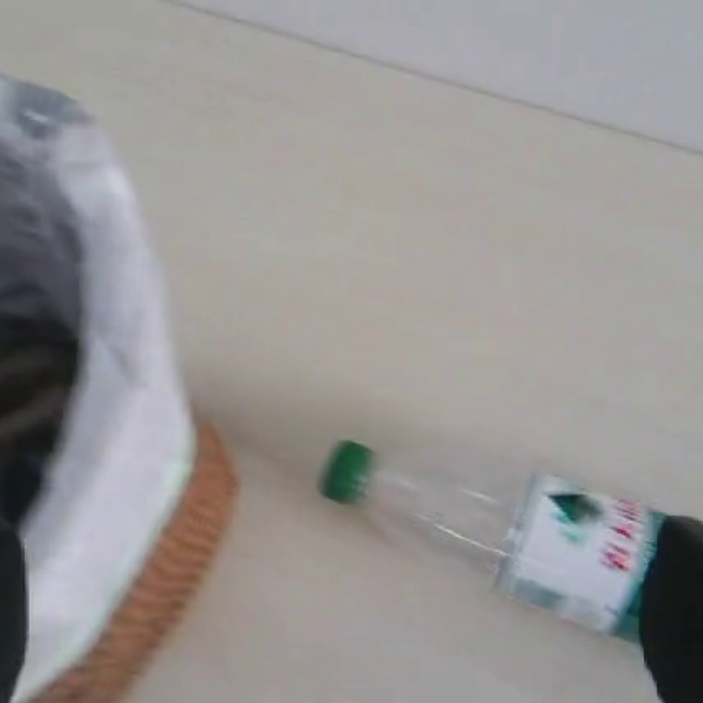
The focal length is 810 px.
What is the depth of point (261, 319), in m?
0.49
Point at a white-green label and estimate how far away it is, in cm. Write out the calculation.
Location: (583, 542)
Opposite edges: (560, 614), (597, 493)
Apparent span = sqrt((597 - 560)**2 + (614 - 493)**2) = 127 px
Physical span ~ 6.1 cm
Depth = focal length * physical span / apparent span = 810 * 6.1 / 127 = 38.9 cm
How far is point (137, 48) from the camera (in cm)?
59.6
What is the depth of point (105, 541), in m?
0.23
